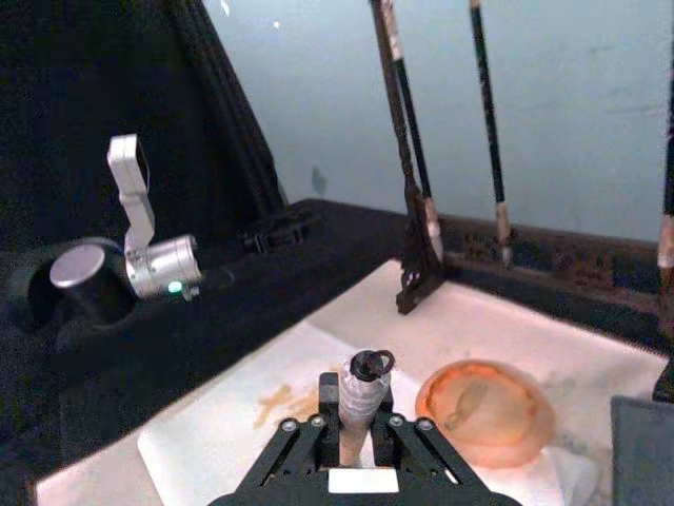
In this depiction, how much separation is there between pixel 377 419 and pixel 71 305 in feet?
1.436

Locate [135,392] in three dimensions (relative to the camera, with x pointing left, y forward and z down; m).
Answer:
(0.251, 0.519, 0.176)

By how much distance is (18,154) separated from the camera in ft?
2.629

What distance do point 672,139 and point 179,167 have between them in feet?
3.124

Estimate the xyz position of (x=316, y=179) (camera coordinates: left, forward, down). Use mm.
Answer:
(42, 962, -171)

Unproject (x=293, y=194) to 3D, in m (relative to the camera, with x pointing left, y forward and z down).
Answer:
(0.109, 1.099, -0.156)

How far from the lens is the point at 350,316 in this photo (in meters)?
0.521

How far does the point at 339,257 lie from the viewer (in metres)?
0.678

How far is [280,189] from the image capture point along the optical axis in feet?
3.742

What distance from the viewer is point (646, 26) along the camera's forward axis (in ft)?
1.183

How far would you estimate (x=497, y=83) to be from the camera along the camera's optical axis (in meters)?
0.494

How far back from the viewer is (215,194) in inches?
41.56

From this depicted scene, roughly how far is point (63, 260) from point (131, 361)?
0.208 m

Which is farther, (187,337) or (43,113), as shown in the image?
(43,113)

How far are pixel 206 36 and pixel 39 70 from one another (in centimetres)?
35.9

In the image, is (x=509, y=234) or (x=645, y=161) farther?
(x=645, y=161)

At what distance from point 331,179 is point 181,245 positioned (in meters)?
0.499

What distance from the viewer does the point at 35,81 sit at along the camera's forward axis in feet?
2.631

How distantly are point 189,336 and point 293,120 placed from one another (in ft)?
1.745

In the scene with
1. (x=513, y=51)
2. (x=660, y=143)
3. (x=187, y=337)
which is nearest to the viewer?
(x=660, y=143)

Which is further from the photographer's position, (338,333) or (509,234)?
(338,333)

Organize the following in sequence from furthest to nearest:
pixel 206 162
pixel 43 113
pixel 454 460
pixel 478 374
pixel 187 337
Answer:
1. pixel 206 162
2. pixel 43 113
3. pixel 187 337
4. pixel 478 374
5. pixel 454 460

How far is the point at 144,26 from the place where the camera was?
2.978ft
